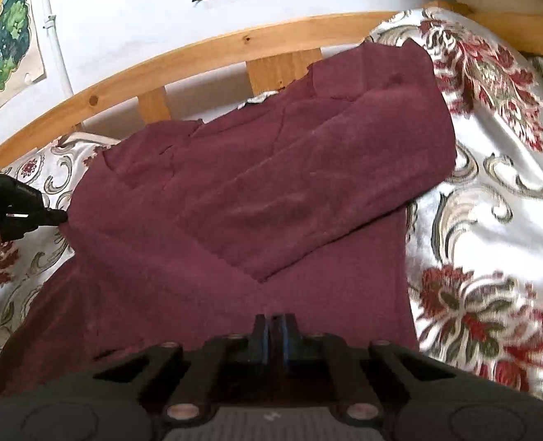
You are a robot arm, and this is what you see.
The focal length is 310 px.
**Question:** In the actual world, the maroon long-sleeved garment @ (253, 194) is how far from the wooden bed rail @ (196, 58)? Give it in m. Tell me briefly.
**Answer:** Around 0.312 m, point to point.

**Question:** In the actual world, pixel (241, 185) is how far from pixel (320, 277)? Give it in m. Tell me briefly.
**Answer:** Around 0.116 m, point to point.

**Question:** In the actual world, the floral bedspread @ (509, 219) is how far from pixel (489, 271)? Give it in m. Tell me briefly.
**Answer:** Around 0.048 m, point to point.

**Question:** In the actual world, pixel (60, 240) is how far from pixel (42, 353)? Give it in m. Tell me briefly.
**Answer:** Around 0.194 m, point to point.

**Question:** In the actual world, pixel (103, 122) is how far from pixel (68, 35)? Give it in m. Tell me briefly.
**Answer:** Around 0.230 m, point to point.

**Question:** How much more remote from the camera is the wooden bed rail @ (196, 58) than the maroon long-sleeved garment @ (253, 194)? Give it in m. Tell me briefly.
**Answer:** Estimated 0.174 m.

**Question:** Depth check: which is nearer the camera, pixel (103, 122) or pixel (489, 271)? Tell me briefly.
**Answer:** Pixel (489, 271), I think.

**Question:** Please tell me the depth of the floral bedspread @ (509, 219) as seen from the camera. Give it in m. Tell me briefly.
**Answer:** 0.152 m or so.

